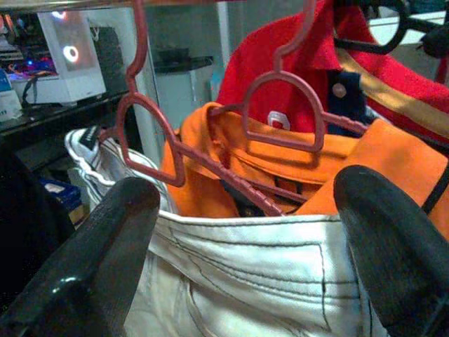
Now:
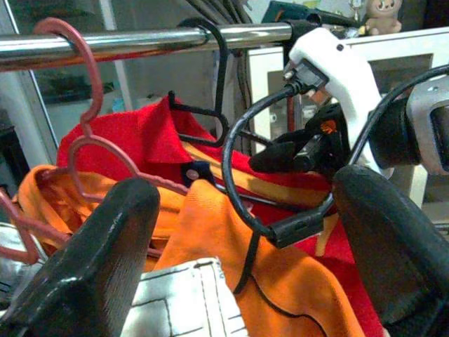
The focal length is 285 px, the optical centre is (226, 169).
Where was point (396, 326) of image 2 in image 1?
on the gripper
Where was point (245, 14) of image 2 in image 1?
out of view
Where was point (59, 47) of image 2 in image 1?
out of view
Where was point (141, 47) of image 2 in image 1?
out of view
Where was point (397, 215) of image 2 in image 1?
on the gripper
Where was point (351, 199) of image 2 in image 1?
on the gripper
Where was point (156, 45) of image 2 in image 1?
out of view
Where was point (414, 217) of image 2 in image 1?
on the gripper
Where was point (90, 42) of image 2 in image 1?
out of view
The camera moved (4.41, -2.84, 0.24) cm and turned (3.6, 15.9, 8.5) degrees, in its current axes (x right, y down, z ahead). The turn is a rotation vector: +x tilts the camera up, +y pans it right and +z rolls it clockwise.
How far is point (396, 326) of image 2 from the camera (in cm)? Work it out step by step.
Match in image 1: it moves with the camera, so can't triangulate
Depth by eye ≈ 7.2 cm
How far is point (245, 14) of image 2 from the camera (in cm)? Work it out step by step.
Match in image 1: out of view, so can't triangulate
Depth by eye ≈ 105.0 cm
